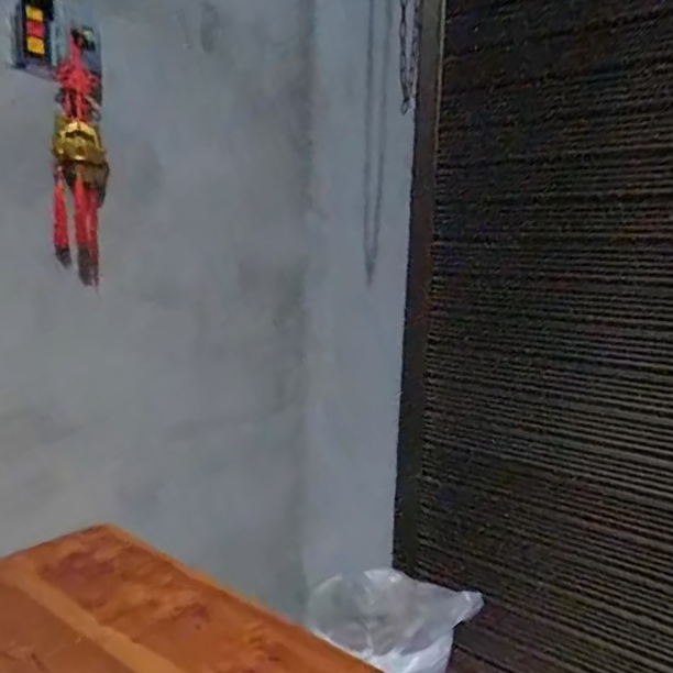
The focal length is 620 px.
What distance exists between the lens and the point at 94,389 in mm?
982

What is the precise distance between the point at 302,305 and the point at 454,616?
2.319 feet

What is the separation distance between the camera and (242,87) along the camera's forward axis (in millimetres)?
1163

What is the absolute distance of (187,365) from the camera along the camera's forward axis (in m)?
1.17

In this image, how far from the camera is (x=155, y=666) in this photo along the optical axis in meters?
0.65

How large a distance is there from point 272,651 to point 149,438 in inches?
20.28

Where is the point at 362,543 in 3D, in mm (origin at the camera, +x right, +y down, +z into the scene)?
(59, 472, 1407)

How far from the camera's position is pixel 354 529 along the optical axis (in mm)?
1400

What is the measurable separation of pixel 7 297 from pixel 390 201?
817 millimetres

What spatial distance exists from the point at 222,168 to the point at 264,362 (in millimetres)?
414

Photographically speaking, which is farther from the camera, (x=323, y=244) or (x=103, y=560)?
(x=323, y=244)

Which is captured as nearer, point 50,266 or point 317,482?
point 50,266

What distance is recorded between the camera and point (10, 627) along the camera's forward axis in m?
0.71

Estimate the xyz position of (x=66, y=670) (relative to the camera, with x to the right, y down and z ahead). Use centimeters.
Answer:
(-27.7, 34.3, 63.5)

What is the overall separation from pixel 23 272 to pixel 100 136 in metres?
0.23

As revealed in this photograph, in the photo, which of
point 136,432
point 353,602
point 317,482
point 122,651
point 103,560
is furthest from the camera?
point 317,482

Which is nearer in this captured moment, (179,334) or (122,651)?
(122,651)

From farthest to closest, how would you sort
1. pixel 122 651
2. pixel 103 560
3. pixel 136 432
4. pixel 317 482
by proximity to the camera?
pixel 317 482 → pixel 136 432 → pixel 103 560 → pixel 122 651

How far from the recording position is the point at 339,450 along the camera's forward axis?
1.40 meters

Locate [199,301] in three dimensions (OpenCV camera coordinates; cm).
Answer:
(-25.5, -6.4, 115.0)

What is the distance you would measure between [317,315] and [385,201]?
304 millimetres

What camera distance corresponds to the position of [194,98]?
1.13m

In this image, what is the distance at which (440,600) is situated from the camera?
127.5 cm
